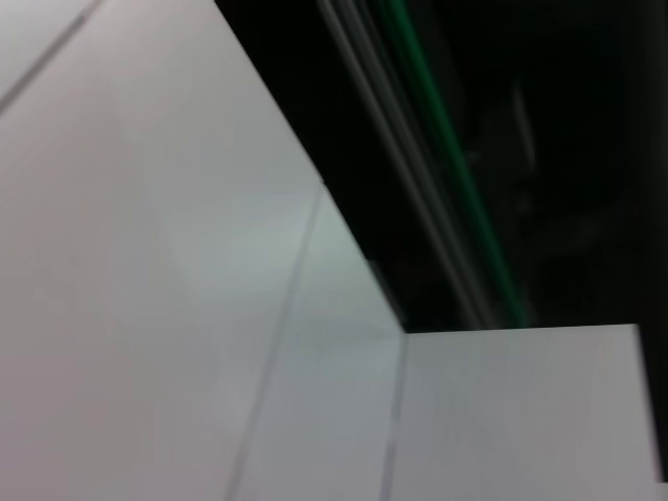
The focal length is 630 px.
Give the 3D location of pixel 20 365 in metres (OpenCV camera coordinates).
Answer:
(-0.184, 0.068, 0.385)

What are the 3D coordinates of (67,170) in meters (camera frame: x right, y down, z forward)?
(-0.178, -0.057, 0.440)

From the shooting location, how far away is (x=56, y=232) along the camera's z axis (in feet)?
1.387

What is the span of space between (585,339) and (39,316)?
2.898ft

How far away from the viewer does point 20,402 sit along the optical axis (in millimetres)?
382

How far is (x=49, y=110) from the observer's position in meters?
0.435

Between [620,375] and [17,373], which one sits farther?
[620,375]

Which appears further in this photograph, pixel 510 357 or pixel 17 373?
pixel 510 357

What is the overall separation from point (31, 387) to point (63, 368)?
0.024 m

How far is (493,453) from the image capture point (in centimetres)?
93.9

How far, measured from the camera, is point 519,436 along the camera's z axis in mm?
946

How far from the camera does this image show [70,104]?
1.482ft

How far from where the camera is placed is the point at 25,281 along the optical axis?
396 mm

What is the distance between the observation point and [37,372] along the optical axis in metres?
0.394

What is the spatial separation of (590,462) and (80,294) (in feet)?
2.466

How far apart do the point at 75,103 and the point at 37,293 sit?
0.470 feet

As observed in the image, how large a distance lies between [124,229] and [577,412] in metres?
0.746

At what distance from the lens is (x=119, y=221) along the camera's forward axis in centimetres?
48.1

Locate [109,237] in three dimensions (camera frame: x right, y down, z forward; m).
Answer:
(-0.159, -0.012, 0.466)

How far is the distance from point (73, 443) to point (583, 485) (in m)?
0.716

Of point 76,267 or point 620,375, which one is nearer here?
point 76,267
